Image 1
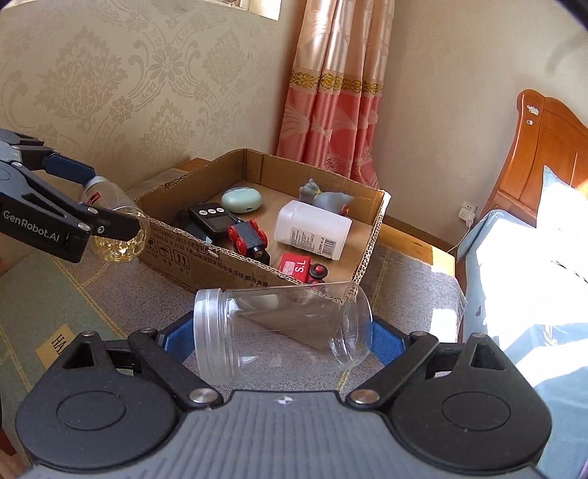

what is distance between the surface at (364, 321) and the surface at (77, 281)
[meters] 0.331 m
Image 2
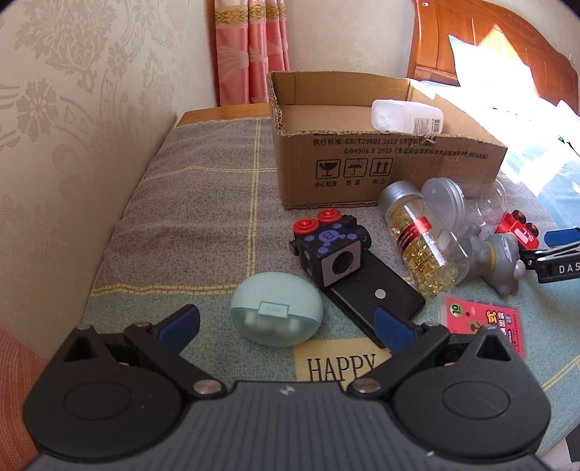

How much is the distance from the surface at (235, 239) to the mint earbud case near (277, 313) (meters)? 0.088 m
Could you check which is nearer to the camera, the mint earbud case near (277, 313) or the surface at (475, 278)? The mint earbud case near (277, 313)
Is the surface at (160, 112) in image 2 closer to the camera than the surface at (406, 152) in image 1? Yep
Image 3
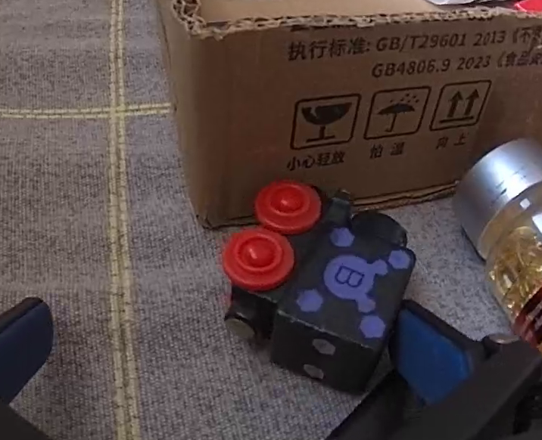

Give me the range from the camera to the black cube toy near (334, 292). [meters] 0.140 m
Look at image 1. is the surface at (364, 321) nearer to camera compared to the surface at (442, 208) Yep
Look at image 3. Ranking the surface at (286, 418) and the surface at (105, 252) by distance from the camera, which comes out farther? The surface at (105, 252)
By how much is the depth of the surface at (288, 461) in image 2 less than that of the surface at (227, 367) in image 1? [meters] 0.069 m
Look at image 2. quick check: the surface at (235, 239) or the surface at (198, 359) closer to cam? The surface at (198, 359)
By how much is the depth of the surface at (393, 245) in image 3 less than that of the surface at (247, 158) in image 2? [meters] 0.152 m
